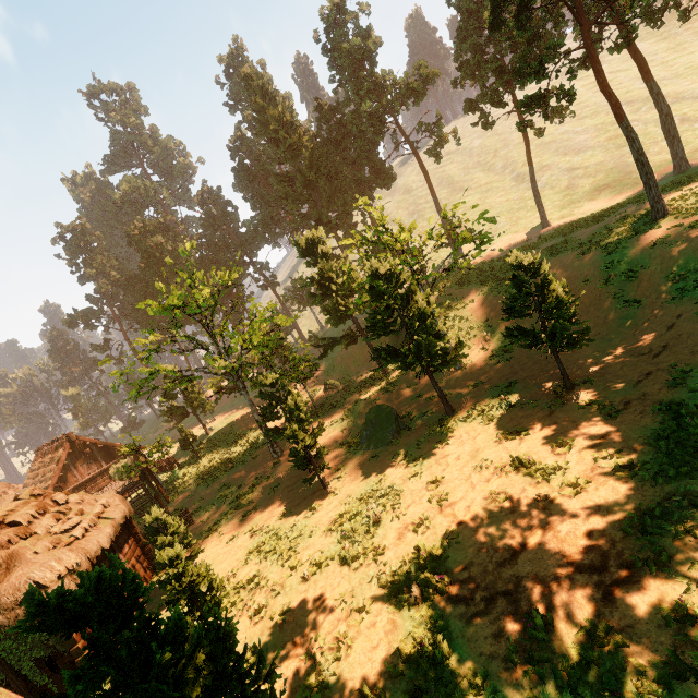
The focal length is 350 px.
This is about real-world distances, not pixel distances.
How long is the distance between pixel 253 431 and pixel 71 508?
18470 mm

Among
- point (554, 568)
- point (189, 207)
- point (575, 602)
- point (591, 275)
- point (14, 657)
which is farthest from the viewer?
point (189, 207)

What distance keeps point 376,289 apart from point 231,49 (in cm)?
5672

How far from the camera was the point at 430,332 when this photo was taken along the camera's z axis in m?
16.1

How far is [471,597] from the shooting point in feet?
27.8

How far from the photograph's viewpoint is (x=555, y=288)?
14.0 m

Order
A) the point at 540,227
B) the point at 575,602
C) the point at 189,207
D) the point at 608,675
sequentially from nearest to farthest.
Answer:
1. the point at 608,675
2. the point at 575,602
3. the point at 540,227
4. the point at 189,207

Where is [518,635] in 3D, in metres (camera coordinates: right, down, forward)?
(3.47, 5.85, 7.13)

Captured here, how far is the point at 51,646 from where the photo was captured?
37.6ft

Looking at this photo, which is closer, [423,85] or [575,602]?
[575,602]

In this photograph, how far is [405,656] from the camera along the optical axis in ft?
26.0

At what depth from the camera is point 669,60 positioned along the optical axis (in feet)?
174

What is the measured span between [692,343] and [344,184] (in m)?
40.6

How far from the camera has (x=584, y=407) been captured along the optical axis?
42.8ft

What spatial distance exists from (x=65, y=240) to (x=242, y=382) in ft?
180

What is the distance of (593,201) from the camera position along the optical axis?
35.5 metres

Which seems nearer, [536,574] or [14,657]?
[536,574]

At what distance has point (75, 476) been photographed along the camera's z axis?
31359mm

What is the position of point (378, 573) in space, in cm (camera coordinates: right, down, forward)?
(91, 683, 1064)

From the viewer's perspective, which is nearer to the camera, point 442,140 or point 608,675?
point 608,675

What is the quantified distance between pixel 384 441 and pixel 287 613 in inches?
362

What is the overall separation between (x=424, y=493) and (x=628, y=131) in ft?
75.3

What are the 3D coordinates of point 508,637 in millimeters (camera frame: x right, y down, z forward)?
(3317, 5989, 7246)
